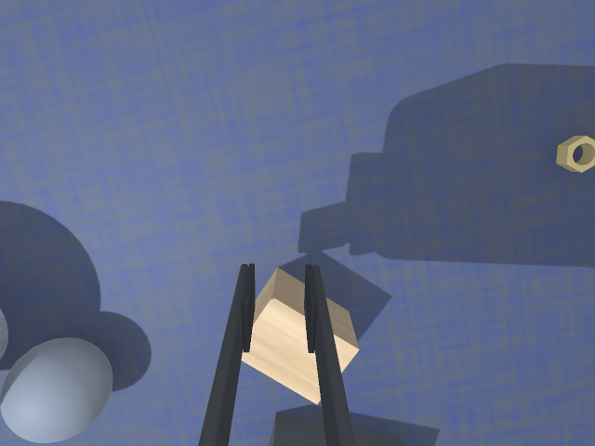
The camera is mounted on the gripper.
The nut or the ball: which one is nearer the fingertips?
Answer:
the ball
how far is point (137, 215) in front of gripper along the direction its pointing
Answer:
0.042 m
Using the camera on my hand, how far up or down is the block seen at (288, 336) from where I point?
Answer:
down by 0.023 m
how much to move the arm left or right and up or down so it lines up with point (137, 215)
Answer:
left by 0.065 m and up by 0.013 m
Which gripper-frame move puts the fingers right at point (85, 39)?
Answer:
left by 0.080 m, up by 0.087 m and forward by 0.051 m
